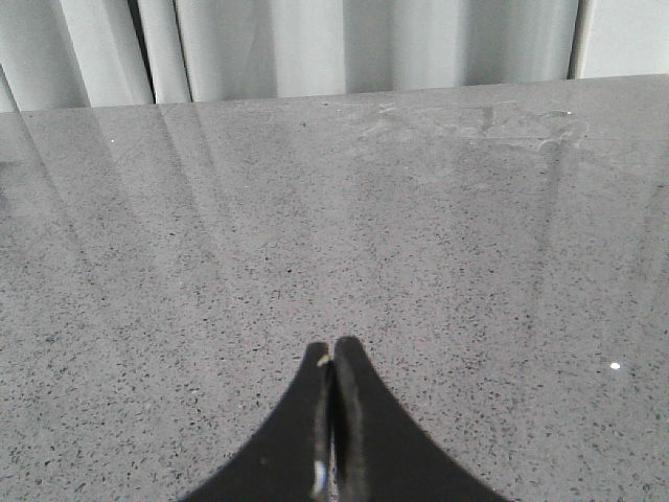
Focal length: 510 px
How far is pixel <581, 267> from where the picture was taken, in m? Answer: roughly 0.365 m
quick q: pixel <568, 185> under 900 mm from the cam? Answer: yep
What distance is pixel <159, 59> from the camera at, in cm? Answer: roughly 71.9 cm
